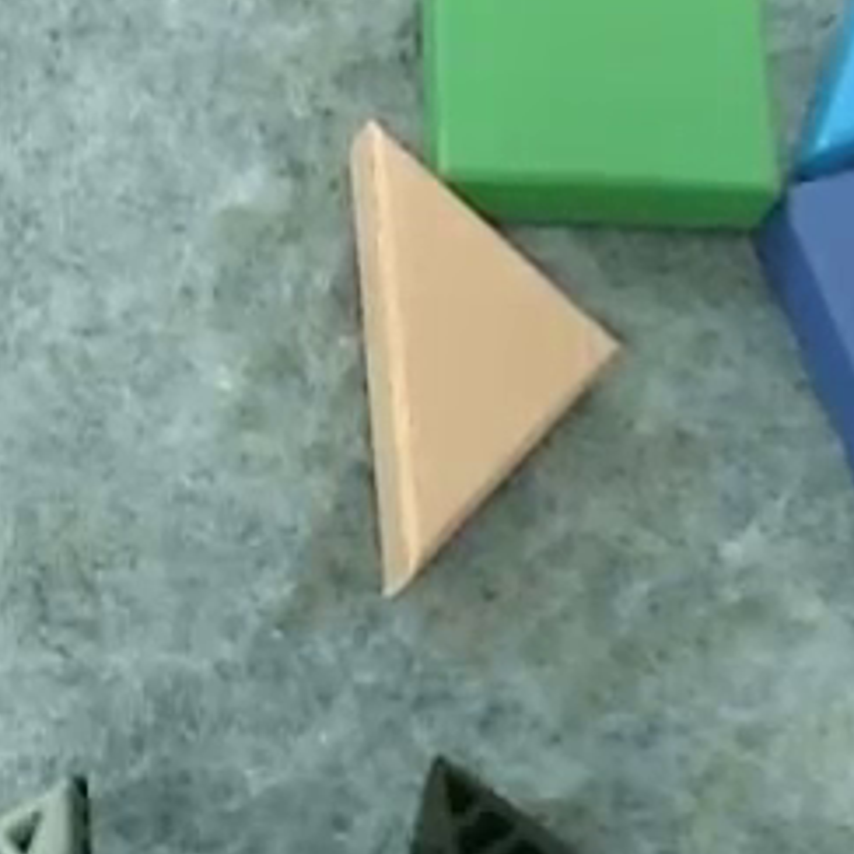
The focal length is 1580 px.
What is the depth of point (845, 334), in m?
0.16
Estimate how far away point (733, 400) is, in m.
0.17
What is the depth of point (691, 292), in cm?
16.7
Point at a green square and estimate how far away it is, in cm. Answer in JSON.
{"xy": [593, 15], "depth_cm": 16.3}
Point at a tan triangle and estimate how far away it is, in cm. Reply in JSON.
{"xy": [474, 348], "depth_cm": 15.3}
